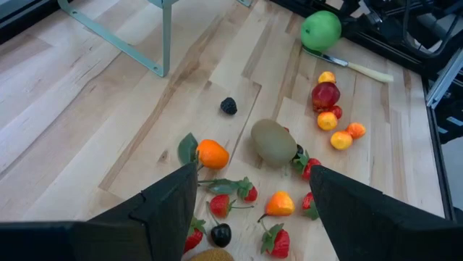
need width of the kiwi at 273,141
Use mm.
Probably around 72 mm.

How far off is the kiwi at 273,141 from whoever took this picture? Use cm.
Close to 31.9 cm.

